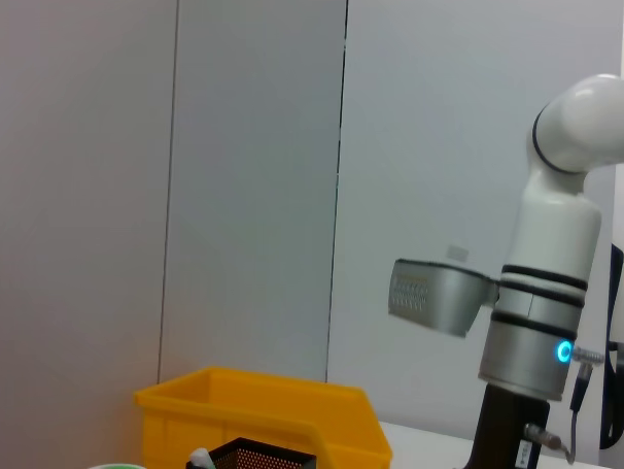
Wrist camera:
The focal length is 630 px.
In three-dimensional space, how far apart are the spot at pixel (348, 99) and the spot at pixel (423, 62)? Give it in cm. about 12.9 centimetres
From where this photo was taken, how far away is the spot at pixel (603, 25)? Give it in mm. about 876 millimetres
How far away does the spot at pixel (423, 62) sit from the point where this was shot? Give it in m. about 0.970 metres
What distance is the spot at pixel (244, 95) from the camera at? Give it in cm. about 77.0 centimetres
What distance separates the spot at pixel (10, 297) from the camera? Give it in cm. about 49.6 centimetres
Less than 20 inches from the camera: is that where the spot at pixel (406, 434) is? nope
